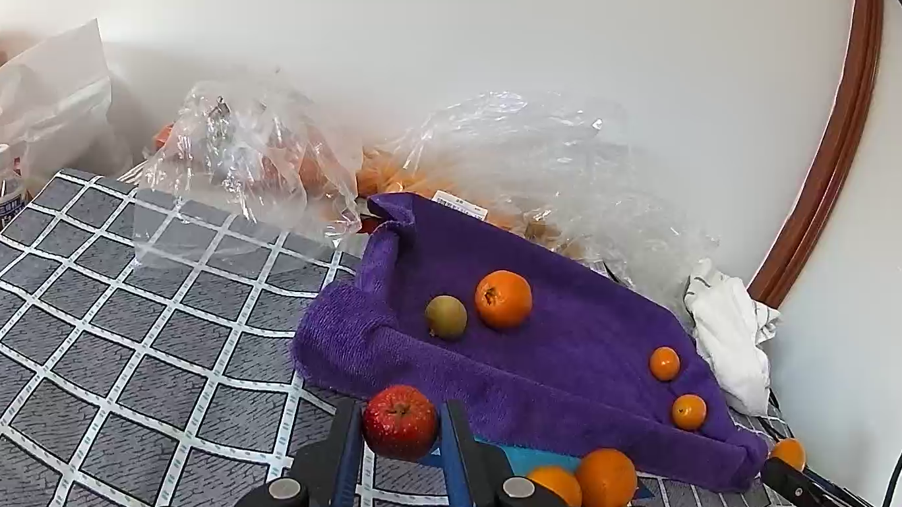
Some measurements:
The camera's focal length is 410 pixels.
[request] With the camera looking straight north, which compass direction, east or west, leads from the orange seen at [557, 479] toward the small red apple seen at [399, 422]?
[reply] west
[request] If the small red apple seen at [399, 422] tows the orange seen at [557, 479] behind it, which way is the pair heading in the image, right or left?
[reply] left
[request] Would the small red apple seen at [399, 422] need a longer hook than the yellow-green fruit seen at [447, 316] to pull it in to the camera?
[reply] no
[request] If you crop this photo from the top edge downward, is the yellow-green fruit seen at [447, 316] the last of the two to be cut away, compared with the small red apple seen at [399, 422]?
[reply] no
